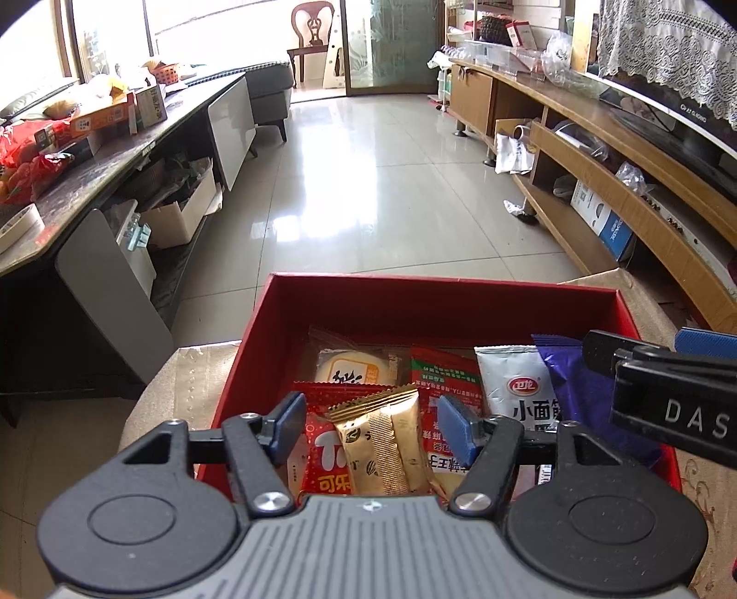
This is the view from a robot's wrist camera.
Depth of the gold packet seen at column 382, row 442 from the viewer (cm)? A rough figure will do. Roughly 17 centimetres.
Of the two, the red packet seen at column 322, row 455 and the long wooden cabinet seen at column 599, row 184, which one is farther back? The long wooden cabinet.
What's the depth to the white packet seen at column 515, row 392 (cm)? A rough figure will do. Roughly 18 centimetres.
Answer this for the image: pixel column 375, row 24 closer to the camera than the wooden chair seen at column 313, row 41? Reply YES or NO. YES.
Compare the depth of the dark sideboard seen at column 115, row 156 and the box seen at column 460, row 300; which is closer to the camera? The box.
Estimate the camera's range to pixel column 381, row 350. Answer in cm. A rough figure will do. Roughly 26 centimetres.
